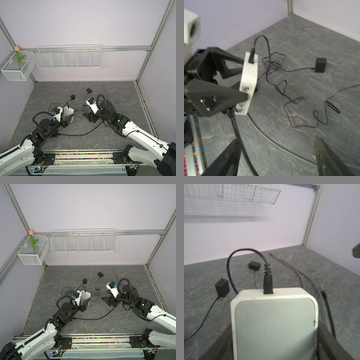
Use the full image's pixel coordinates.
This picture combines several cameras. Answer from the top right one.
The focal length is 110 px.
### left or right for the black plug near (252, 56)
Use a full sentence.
With respect to the fingers, the black plug near (252, 56) is located on the left.

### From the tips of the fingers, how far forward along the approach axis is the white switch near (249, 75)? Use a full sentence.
Looking down the gripper's axis, the fingertips are behind the white switch near (249, 75) by 4 inches.

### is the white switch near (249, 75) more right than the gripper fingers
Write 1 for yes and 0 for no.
0

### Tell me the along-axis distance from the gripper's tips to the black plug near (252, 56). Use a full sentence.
The along-axis distance from the fingertips to the black plug near (252, 56) works out to 5 inches.

